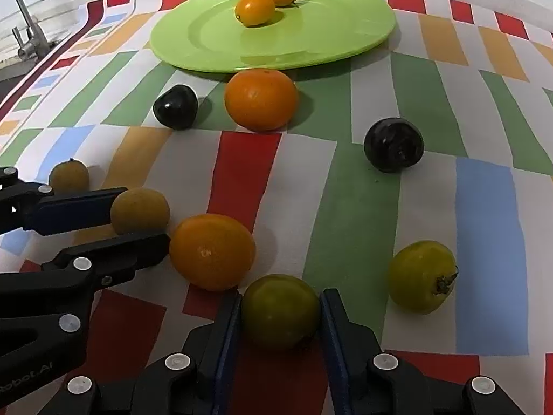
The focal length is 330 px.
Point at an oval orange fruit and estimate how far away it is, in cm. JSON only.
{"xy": [259, 96], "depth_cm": 17.0}
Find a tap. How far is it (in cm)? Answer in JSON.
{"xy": [37, 45], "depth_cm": 34.2}
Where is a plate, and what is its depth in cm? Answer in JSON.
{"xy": [337, 20], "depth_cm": 26.4}
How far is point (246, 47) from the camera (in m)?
0.248
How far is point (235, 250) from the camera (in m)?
0.124
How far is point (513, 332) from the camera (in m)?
0.113
